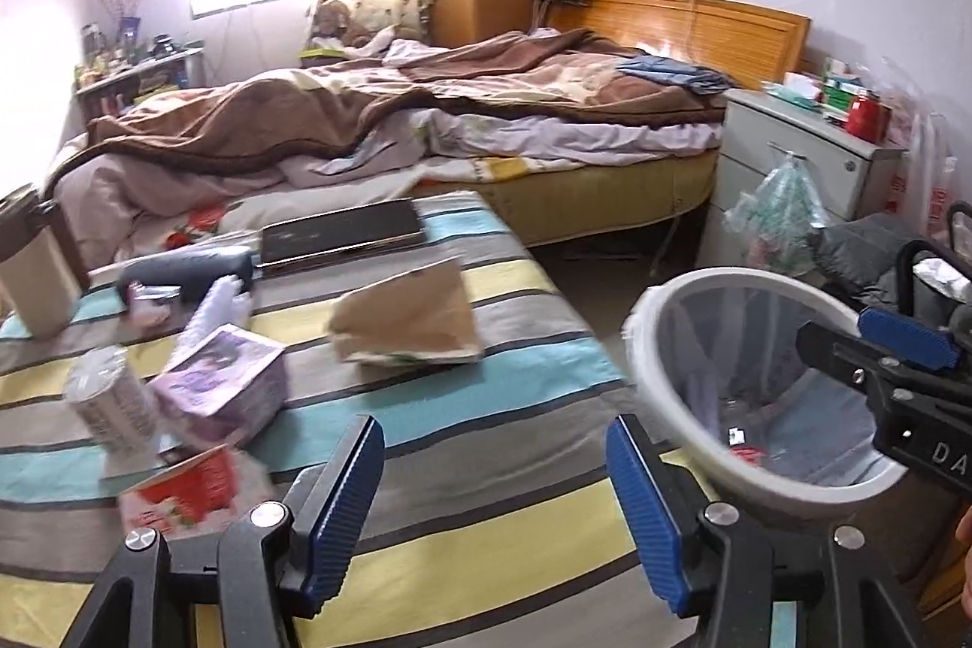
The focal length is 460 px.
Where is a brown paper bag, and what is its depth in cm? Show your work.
Location: (414, 322)
Endpoints: (331, 341), (472, 307)
Size in pixels = √((472 - 331)² + (341 - 307)²) = 145 px
True size ≈ 9.0 cm
Depth = focal length · true size / size in pixels = 460 · 9.0 / 145 = 28.6 cm
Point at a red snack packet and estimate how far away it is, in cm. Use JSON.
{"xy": [184, 490], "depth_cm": 15.1}
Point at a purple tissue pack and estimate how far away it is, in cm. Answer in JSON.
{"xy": [221, 385], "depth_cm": 20.3}
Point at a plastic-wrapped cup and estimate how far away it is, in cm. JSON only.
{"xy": [108, 400], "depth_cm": 17.9}
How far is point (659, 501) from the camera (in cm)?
8.1
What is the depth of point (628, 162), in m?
0.952
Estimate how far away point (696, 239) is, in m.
1.193
